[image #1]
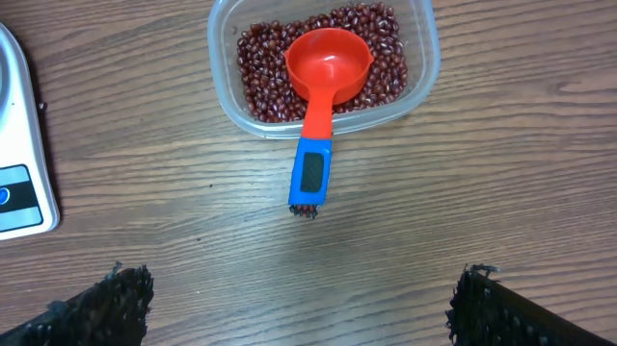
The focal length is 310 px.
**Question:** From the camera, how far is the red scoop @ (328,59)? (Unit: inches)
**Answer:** 10.4 inches.

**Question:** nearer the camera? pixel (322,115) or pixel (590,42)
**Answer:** Pixel (322,115).

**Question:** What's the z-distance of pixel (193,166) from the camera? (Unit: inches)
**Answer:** 11.5 inches.

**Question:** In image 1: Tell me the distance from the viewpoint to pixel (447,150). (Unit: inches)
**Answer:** 11.4 inches.

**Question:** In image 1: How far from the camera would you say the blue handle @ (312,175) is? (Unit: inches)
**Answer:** 7.7 inches.

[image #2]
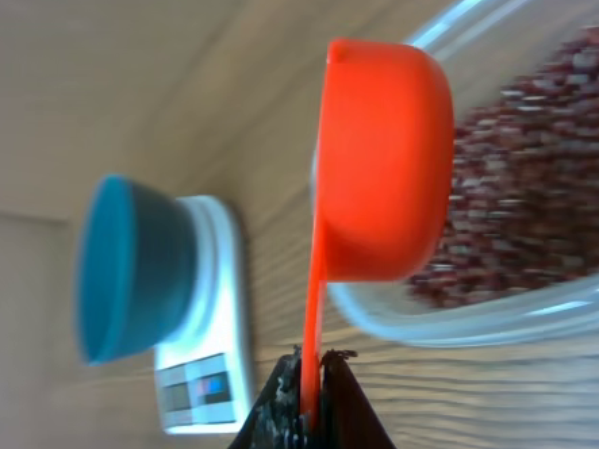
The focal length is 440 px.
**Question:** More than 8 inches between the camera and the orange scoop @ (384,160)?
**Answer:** No.

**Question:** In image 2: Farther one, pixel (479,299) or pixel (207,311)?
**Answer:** Pixel (207,311).

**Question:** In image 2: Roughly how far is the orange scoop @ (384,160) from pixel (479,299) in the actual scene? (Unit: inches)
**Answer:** 4.4 inches.

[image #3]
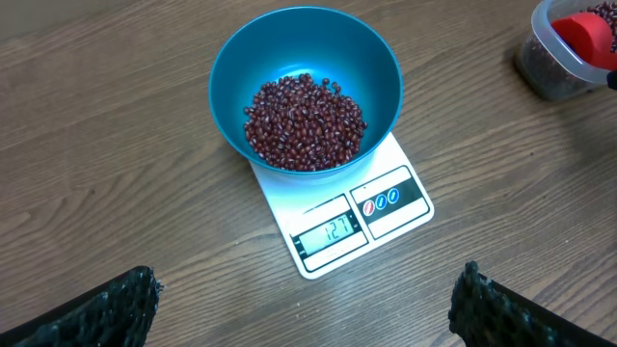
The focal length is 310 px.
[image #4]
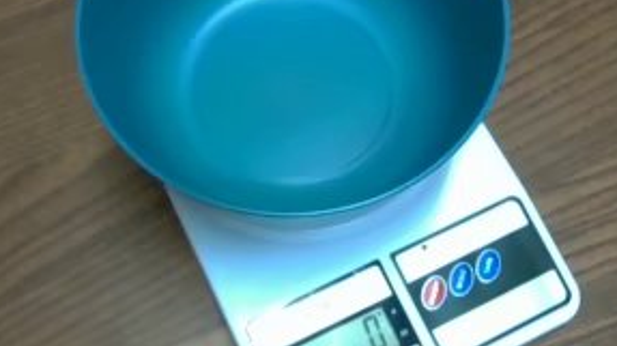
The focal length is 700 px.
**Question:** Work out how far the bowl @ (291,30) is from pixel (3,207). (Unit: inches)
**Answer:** 6.7 inches.

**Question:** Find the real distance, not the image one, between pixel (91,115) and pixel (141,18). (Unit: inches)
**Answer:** 3.3 inches.

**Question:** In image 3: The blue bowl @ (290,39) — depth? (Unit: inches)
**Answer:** 12.6 inches.

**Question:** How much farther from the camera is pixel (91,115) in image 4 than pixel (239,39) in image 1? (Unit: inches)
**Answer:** 4.7 inches.

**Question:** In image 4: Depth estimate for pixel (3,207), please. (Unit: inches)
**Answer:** 13.9 inches.

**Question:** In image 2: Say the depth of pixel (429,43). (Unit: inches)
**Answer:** 10.3 inches.

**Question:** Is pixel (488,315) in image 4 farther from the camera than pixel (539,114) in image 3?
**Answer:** No.

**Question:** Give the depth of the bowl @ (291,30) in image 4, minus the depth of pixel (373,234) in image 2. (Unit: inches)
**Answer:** 9.8 inches.

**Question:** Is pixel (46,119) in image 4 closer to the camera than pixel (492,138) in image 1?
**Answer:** No.

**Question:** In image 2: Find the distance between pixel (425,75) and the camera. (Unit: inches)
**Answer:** 3.9 inches.

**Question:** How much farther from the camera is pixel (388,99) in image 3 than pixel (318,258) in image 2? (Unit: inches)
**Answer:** 7.8 inches.

